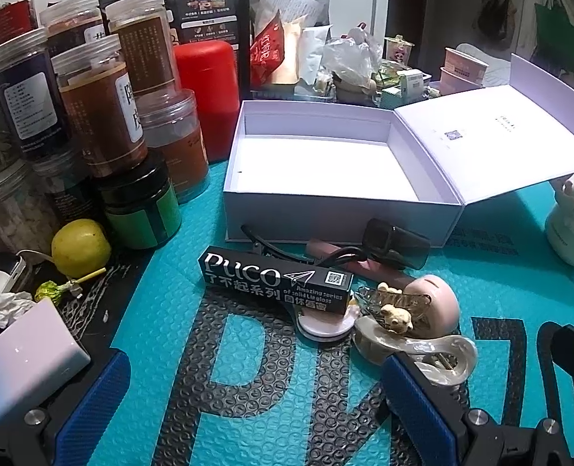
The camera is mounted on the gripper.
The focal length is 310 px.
<question>Depth of the point at (151, 87) from the viewer?</question>
<answer>Looking through the camera, the point at (151, 87) is about 25.4cm away.</answer>
<question>how far past the point at (96, 123) is the point at (420, 189), depth-wise</question>
<answer>Behind the point at (96, 123), at a greater camera distance, sits the point at (420, 189), by 14.8cm.</answer>
<question>What's the range from the camera to the point at (58, 182)?</question>
<answer>The camera sees the point at (58, 182) at a depth of 21.9cm.</answer>
<question>Can you tell me which is farther away, the point at (218, 297) or the point at (438, 68)?</question>
<answer>Of the point at (218, 297) and the point at (438, 68), the more remote from the camera is the point at (438, 68).</answer>
